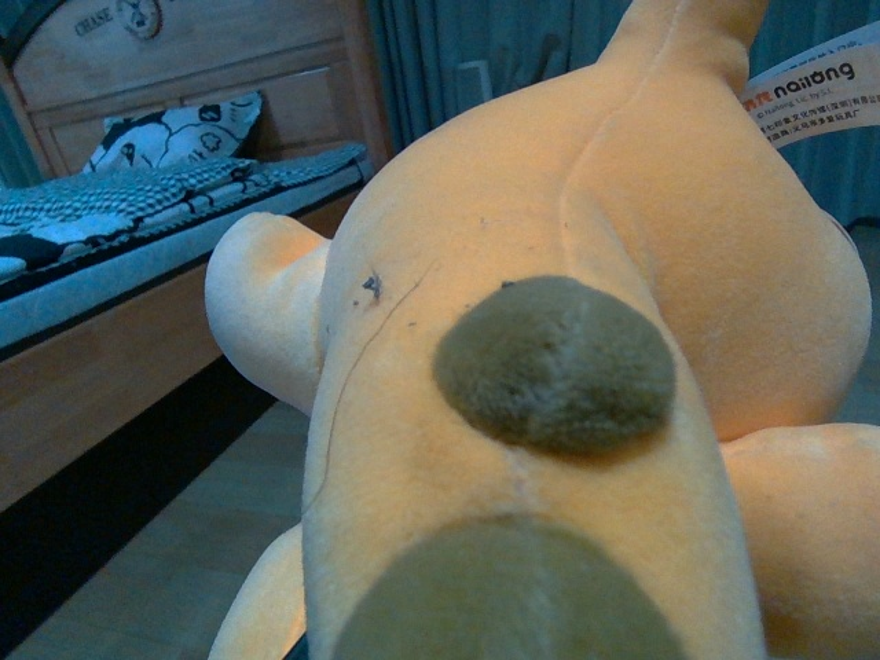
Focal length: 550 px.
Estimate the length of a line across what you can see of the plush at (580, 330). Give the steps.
Physical span ≈ 13.5 cm
Endpoints: (217, 336), (868, 327)
Span in the image = √((868 − 217)² + (336 − 327)²) = 651 px
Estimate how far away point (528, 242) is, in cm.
7.2
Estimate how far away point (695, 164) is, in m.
0.096
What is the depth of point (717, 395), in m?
0.094
